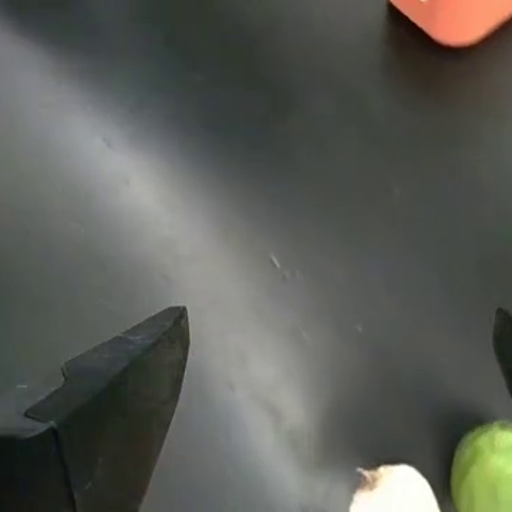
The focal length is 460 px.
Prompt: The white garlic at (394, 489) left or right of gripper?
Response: right

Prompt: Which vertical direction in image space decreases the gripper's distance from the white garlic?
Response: down

